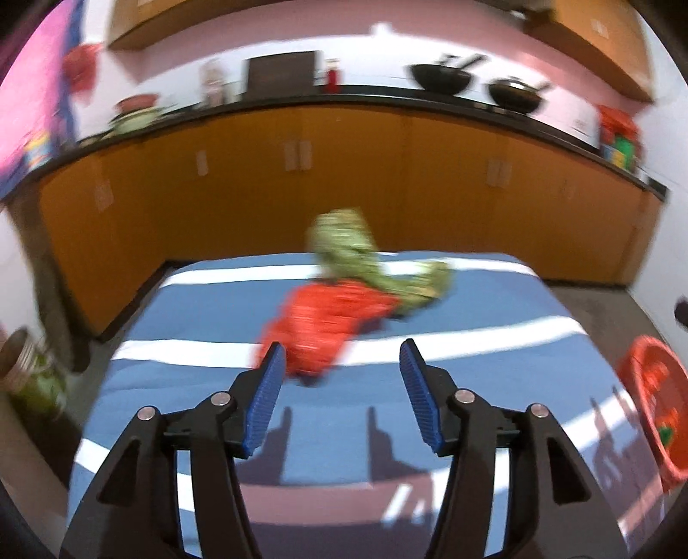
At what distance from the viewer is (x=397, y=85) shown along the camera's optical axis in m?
1.111

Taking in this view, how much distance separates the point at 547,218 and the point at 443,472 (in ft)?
3.948

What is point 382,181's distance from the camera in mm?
907

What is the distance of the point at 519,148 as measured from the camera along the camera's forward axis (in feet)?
2.503

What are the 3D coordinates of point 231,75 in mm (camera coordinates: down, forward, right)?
(-1154, 1069, -635)

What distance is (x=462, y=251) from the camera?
104.4 centimetres

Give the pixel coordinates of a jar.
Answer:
(30, 370)

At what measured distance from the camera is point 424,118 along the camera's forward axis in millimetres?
760

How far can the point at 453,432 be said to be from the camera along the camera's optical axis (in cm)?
6.4

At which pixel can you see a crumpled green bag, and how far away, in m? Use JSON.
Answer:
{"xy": [366, 266], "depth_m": 0.265}

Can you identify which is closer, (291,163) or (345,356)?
(345,356)

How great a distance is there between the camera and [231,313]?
0.270 m

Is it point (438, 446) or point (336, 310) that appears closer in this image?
point (438, 446)

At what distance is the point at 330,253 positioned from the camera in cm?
26.9

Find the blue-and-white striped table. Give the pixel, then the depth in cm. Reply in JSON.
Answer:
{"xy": [495, 344], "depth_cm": 23.3}

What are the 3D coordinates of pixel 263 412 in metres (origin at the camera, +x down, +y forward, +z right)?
(0.046, 0.081, -0.028)

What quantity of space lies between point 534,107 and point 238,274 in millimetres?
1375

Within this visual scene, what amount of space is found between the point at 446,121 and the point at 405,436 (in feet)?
3.092

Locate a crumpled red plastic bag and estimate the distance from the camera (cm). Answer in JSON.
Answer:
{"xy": [329, 323], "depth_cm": 21.1}

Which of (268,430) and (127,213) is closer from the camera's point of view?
(268,430)

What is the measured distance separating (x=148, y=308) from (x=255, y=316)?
155 mm
